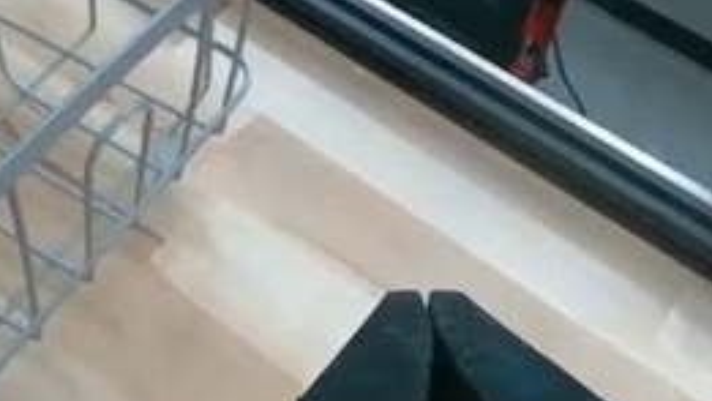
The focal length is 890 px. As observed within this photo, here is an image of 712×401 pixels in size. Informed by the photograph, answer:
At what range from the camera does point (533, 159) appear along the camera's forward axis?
39.1cm

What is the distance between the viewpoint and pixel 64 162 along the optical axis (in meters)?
0.372

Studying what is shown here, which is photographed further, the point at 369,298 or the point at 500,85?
the point at 500,85

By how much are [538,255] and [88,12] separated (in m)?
0.237

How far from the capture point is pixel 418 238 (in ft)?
1.207

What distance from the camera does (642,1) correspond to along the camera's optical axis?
1.696 m

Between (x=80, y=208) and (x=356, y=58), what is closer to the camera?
(x=80, y=208)

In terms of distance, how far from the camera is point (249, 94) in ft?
1.324

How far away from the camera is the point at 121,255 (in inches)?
13.83

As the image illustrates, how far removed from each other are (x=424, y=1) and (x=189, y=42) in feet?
3.258

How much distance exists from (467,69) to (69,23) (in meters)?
0.187

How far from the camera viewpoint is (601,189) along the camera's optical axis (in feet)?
1.241

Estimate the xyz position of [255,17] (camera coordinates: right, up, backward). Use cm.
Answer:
(-4.9, 8.9, -43.1)

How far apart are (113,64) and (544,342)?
0.663ft

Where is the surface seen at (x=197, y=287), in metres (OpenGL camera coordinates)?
(-0.061, -0.033, -0.346)

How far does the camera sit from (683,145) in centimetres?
150.5

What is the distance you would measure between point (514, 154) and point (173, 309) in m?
0.162

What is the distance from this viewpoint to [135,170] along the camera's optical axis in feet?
1.220

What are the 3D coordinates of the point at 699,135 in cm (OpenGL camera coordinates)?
(59.2, 11.4, -152.1)

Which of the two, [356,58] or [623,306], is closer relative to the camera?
[623,306]

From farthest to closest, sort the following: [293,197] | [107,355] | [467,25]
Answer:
[467,25] → [293,197] → [107,355]

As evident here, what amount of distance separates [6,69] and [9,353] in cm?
14.1

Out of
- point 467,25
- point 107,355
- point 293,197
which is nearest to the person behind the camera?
point 107,355
